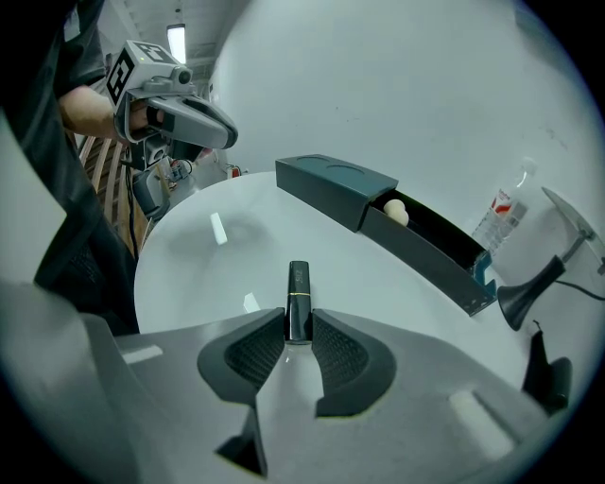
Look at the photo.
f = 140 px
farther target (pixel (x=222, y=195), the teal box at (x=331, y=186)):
Pixel (x=222, y=195)
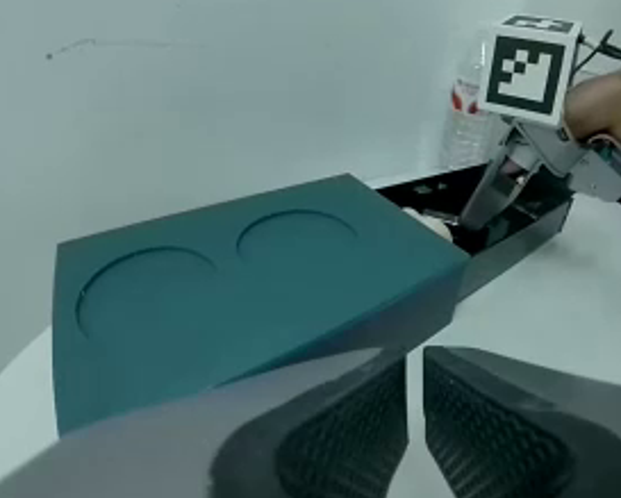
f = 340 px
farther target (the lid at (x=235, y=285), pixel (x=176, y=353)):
The lid at (x=235, y=285)
